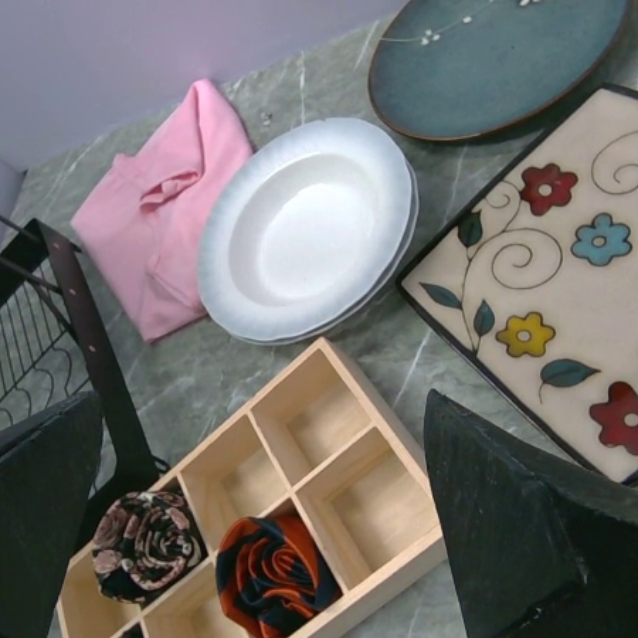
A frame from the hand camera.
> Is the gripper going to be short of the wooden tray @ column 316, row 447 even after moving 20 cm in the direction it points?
Nope.
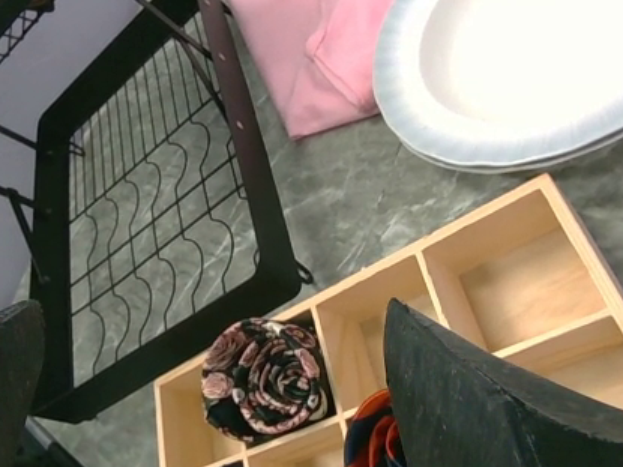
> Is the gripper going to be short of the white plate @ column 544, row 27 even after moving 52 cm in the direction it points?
Nope.
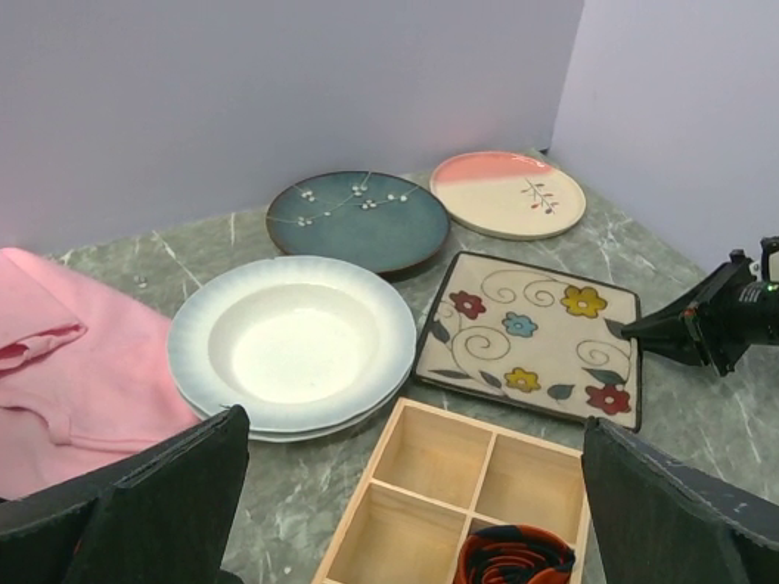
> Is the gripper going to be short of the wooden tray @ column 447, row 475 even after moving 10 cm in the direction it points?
Yep.
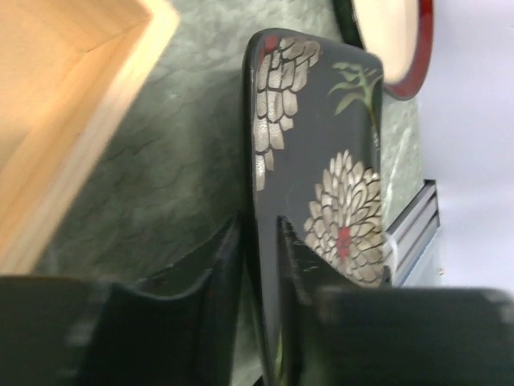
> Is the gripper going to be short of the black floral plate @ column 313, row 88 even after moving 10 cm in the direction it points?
Nope.
